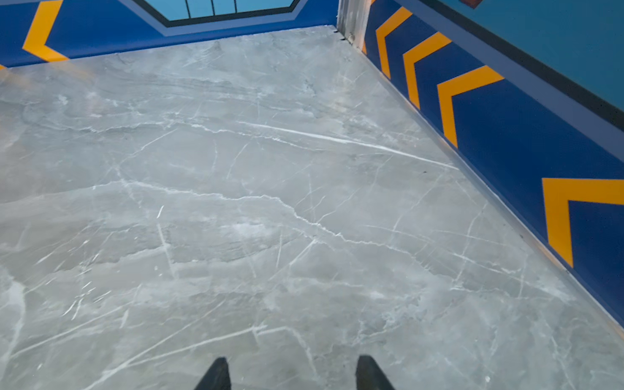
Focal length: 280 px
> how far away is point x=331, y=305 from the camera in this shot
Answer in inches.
7.6
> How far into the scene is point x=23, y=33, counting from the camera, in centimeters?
37.0
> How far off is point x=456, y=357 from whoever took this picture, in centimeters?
17.8
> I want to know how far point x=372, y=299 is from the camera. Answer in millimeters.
197
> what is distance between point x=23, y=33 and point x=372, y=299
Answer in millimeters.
544
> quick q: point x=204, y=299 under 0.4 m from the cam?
Yes.
